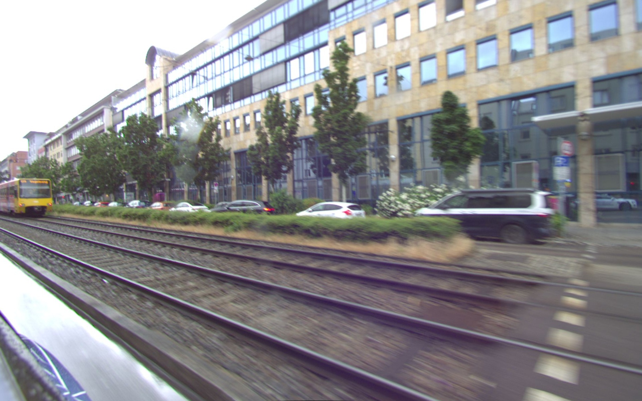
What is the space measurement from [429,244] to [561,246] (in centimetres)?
674

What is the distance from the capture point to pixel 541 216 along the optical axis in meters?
11.1

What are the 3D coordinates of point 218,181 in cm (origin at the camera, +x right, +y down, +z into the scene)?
(-1044, -180, 3575)

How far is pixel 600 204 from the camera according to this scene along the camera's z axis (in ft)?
50.1

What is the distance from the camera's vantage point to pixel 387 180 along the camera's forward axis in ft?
74.1

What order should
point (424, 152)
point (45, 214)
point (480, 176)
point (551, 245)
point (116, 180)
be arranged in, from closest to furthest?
1. point (551, 245)
2. point (480, 176)
3. point (424, 152)
4. point (45, 214)
5. point (116, 180)

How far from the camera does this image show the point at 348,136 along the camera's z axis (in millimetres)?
20145

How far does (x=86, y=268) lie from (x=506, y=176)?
61.1 ft

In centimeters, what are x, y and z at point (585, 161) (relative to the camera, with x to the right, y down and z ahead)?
(1249, -170, 1546)

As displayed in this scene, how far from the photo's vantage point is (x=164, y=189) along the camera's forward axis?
4324 cm

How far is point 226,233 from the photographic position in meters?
13.8

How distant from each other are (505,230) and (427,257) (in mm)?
5735

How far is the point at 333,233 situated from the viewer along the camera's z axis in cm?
1059

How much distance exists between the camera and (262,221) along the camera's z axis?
13.1 meters

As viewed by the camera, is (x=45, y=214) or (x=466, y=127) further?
(x=45, y=214)

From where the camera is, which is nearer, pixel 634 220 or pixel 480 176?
pixel 634 220

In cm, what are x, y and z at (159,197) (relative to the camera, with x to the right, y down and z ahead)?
(-2197, -27, 4700)

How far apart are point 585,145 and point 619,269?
11134 millimetres

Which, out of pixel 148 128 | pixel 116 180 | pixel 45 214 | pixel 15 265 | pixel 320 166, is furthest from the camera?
pixel 116 180

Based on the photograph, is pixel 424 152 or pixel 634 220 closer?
pixel 634 220

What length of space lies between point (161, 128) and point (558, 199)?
1751 inches

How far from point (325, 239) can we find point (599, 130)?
14.1 meters

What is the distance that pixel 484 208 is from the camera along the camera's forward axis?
12.5 meters
